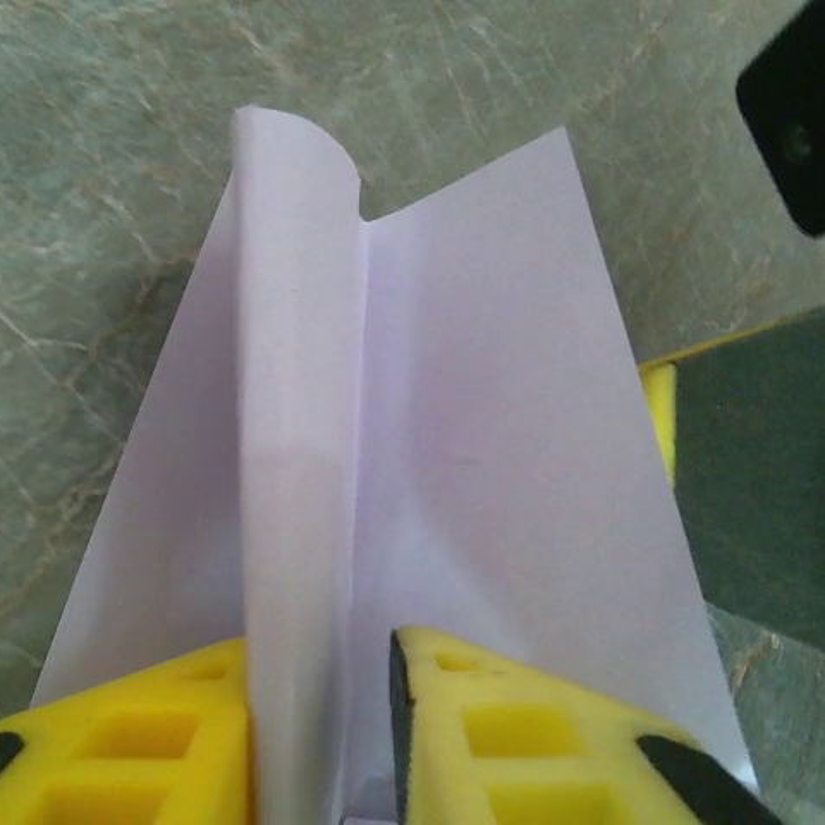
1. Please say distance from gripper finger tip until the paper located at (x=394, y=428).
The paper located at (x=394, y=428) is 4 cm away.
